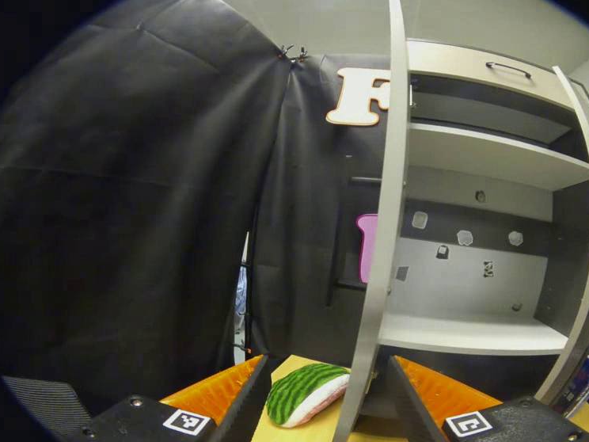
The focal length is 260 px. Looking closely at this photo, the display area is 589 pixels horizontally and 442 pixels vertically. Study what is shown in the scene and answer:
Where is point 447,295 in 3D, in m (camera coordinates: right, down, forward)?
(0.416, 0.223, 0.572)

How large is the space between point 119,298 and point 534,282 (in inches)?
41.52

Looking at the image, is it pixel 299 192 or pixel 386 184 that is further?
pixel 299 192

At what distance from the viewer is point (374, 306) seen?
0.165 m

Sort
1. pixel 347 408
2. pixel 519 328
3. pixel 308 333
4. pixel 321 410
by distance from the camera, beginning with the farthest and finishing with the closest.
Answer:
pixel 308 333
pixel 321 410
pixel 519 328
pixel 347 408

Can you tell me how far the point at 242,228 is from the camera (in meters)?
0.786

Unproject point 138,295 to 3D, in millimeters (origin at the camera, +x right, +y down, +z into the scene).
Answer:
(-349, 168, 458)

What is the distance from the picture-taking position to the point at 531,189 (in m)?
0.497

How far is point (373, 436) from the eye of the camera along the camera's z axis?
1.160 ft

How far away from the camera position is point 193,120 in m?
0.556

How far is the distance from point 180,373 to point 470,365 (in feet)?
2.664

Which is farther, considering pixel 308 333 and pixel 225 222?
pixel 308 333

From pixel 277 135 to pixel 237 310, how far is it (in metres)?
0.719

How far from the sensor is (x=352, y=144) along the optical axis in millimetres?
816

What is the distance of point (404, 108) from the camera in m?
0.172

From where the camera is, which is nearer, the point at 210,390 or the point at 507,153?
the point at 210,390

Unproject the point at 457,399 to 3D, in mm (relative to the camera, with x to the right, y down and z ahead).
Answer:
(65, 84, 63)

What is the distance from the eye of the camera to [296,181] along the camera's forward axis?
0.870 m

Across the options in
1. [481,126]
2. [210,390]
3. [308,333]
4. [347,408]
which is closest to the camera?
[210,390]

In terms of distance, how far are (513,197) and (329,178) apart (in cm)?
59.2

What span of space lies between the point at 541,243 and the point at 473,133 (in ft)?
1.474

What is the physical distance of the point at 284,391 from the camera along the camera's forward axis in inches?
18.34

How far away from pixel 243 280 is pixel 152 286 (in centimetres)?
38.5
